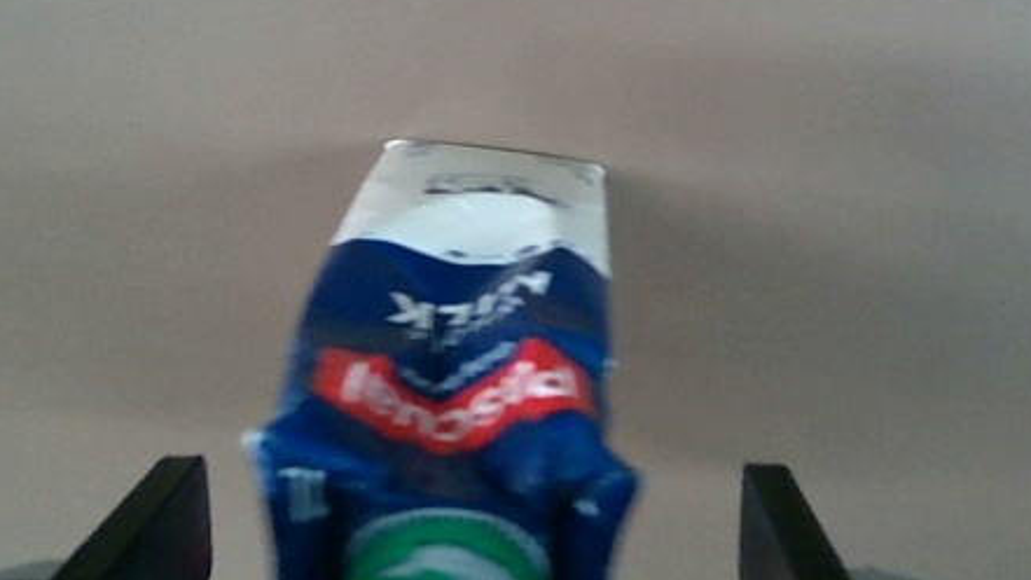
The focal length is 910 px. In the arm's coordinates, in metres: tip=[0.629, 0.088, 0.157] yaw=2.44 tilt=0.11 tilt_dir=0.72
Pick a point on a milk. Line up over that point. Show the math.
Milk: pixel (457, 398)
Going straight down, the gripper lands at: (484, 485)
Gap right in the picture ≈ -0.004 m
Gap up in the picture ≈ 0.019 m
Picture right, in the arm's axes = (cos(yaw), sin(yaw)) = (cos(2.44), sin(2.44)) = (-0.764, 0.645)
Picture up, in the arm's axes = (-sin(yaw), cos(yaw)) = (-0.645, -0.764)
Move = gap right × picture right + gap up × picture up = -0.004 × (-0.764, 0.645) + 0.019 × (-0.645, -0.764) = (-0.009, -0.017) m
New position = tip + move = (0.629, 0.088) + (-0.009, -0.017) = (0.620, 0.071) m
Distance to move = √((-0.009)² + (-0.017)²) = 0.019 m
Lined up to begin with (within 0.02 m)? 0.019 < 0.02, so yes
